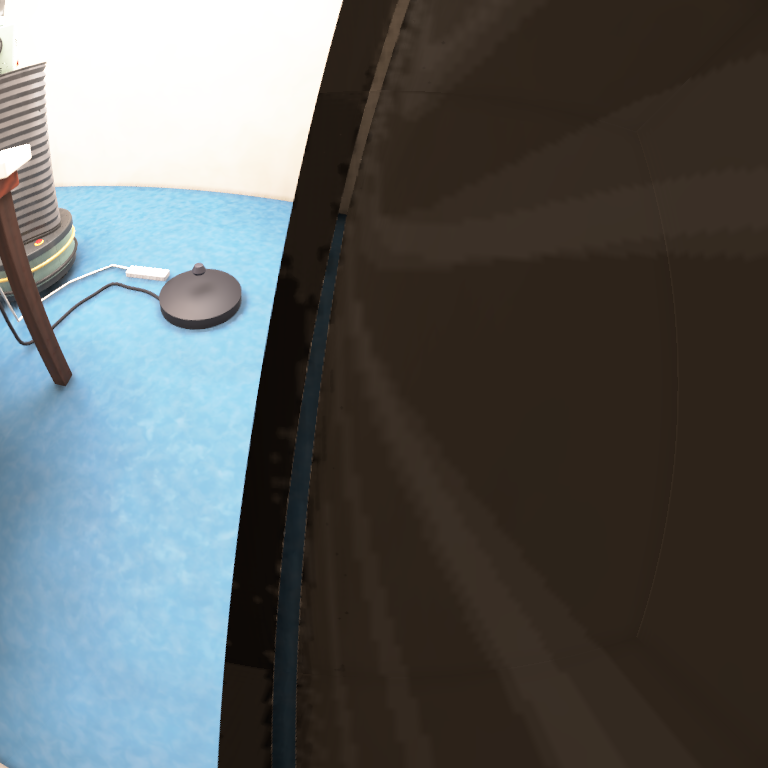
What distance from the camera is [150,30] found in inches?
46.92

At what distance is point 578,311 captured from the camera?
0.079 m

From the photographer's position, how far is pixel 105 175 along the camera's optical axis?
1.883m

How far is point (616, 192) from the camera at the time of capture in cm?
6.6

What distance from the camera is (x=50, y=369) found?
0.921m

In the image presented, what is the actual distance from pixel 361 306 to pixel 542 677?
48.2 cm

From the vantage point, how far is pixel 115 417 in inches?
39.26

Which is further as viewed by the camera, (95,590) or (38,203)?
(38,203)

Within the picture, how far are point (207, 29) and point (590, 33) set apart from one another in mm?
2539

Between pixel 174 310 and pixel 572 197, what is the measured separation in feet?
4.923

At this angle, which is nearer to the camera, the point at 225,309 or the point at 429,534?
the point at 429,534

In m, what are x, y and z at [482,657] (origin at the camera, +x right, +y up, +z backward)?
(0.028, -0.079, -0.085)

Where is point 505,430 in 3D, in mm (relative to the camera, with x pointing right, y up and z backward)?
(35, -13, -104)

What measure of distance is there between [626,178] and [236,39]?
2504 millimetres

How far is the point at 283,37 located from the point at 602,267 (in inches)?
95.52

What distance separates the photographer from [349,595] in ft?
0.898

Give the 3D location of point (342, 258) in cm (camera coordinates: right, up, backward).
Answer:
(-17.4, 52.6, -150.1)

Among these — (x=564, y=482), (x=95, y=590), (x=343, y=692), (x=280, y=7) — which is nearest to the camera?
(x=564, y=482)

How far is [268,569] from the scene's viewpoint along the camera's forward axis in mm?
62

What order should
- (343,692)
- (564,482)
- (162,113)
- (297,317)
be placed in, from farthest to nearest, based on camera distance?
(162,113) > (343,692) > (564,482) > (297,317)

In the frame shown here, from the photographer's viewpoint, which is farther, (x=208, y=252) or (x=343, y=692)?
(x=208, y=252)

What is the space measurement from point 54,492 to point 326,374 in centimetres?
93.7

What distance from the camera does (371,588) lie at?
213 mm
